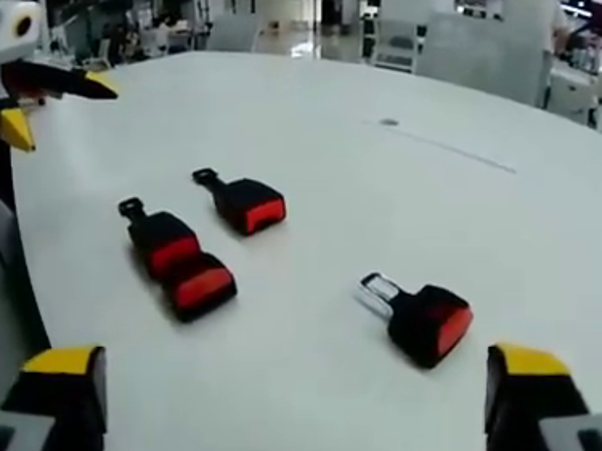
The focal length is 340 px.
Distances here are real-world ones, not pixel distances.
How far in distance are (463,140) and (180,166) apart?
18.86 inches

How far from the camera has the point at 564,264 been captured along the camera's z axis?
277mm

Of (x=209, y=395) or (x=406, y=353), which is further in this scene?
(x=406, y=353)

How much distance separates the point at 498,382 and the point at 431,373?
0.13 metres

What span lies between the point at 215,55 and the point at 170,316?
5.214ft

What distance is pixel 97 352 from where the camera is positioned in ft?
0.31

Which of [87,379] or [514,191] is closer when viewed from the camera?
[87,379]

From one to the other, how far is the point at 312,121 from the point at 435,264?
0.40m

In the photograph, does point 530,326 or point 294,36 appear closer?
point 530,326

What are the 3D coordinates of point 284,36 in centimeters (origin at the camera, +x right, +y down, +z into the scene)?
(-26.1, -347.2, 553.0)

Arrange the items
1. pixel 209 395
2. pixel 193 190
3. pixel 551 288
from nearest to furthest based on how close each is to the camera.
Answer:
pixel 209 395 → pixel 551 288 → pixel 193 190

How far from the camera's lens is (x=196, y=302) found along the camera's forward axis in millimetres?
226

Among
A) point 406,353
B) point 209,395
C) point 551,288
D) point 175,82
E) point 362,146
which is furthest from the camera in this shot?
point 175,82

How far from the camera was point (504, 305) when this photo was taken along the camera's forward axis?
243 mm

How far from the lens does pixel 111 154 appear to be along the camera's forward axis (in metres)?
0.49

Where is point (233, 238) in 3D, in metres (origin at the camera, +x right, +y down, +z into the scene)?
(-0.064, 0.013, 0.317)

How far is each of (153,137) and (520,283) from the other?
1.930 ft

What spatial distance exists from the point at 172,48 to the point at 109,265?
5.55 m

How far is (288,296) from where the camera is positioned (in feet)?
0.85

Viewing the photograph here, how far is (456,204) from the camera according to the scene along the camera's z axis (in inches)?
14.63

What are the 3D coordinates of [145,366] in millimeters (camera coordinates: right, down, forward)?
(-104, 98, 199)

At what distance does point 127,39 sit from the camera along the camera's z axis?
168.97 inches

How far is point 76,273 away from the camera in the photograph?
10.44 inches
